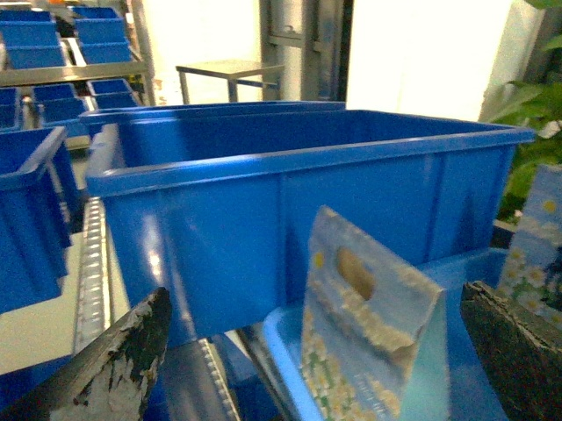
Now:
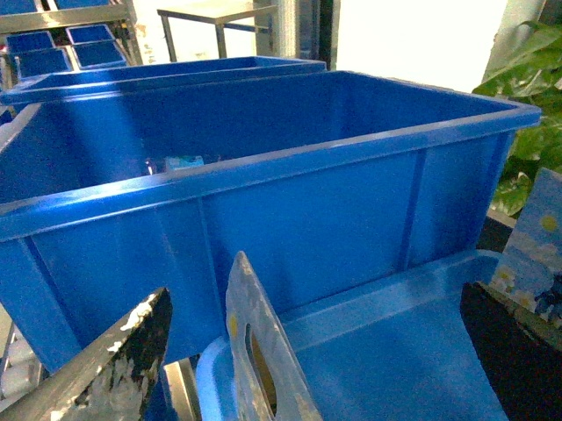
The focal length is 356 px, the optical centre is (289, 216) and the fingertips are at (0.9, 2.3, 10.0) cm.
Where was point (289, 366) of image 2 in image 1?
[386, 254]
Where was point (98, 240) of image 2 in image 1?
[209, 199]
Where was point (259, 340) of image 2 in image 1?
[352, 249]
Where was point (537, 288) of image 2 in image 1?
[544, 261]
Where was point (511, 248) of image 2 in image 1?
[520, 231]
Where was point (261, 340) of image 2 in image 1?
[354, 248]
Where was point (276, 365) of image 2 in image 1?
[372, 257]
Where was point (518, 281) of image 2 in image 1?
[529, 257]
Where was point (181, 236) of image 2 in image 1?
[265, 205]
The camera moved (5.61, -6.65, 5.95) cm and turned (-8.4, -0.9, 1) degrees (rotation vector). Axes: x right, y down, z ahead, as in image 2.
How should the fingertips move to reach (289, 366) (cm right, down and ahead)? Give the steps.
Same point in image 1: (386, 254)
Lens distortion: small
Corrected for the turn = (386, 254) rotated by (8.4, 0.9, -1) degrees = (392, 200)
Shift in y = 200 - 366 = -166 px
Pixels from centre = 200 - 216 = -16 px
Depth = (focal length * move down - pixels from centre * move ahead) / shift = (356 * (-6.65) - (-16) * 5.95) / (-166) = (-2367.4 - (-95.2)) / (-166) = -2272.2 / (-166) = 13.7 cm
Right of the camera = (x - centre x) * depth / focal length = (289 - 289) * 13.7 / 356 = 0.0 cm
Down from the camera = (y - centre y) * depth / focal length = (366 - 216) * 13.7 / 356 = 5.8 cm
Offset = (right, down, depth) - fingertips = (0.0, 5.8, 13.7) - (0.9, 2.3, 10.0) = (-0.9, 3.5, 3.7) cm
Is that point where the fingertips would close? no
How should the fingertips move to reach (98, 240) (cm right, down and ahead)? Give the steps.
Same point in image 1: (209, 199)
Lens distortion: small
Corrected for the turn = (209, 199) rotated by (8.4, 0.9, -1) degrees = (213, 147)
Shift in x = 213 - 98 = 115 px
Pixels from centre = 213 - 289 = -76 px
Depth = (focal length * move right - pixels from centre * move ahead) / shift = (356 * 5.61 - (-76) * 5.95) / 115 = (1997.16 - (-452.2)) / 115 = 2449.36 / 115 = 21.3 cm
Right of the camera = (x - centre x) * depth / focal length = (98 - 289) * 21.3 / 356 = -11.4 cm
Down from the camera = (y - centre y) * depth / focal length = (240 - 216) * 21.3 / 356 = 1.4 cm
Offset = (right, down, depth) - fingertips = (-11.4, 1.4, 21.3) - (0.9, 2.3, 10.0) = (-12.3, -0.9, 11.3) cm
Is that point where the fingertips would close? no
